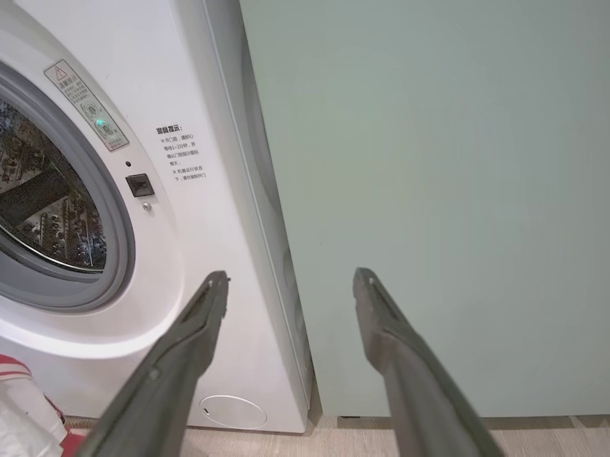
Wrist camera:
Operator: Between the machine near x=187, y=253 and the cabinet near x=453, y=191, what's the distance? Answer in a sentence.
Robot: The straight-line distance between the machine near x=187, y=253 and the cabinet near x=453, y=191 is 25.8 cm.
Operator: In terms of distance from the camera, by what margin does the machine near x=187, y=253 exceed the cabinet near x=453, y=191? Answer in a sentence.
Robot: The depth gap between the cabinet near x=453, y=191 and the farther machine near x=187, y=253 is 4.7 cm.
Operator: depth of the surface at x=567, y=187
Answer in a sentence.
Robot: Seen from the camera, the surface at x=567, y=187 lies at a depth of 26.1 cm.
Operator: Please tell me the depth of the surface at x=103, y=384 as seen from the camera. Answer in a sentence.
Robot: Relative to the camera, the surface at x=103, y=384 sits at a depth of 49.0 cm.
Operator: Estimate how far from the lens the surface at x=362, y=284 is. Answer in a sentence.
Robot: From the viewpoint of this photo, the surface at x=362, y=284 is 9.7 cm away.
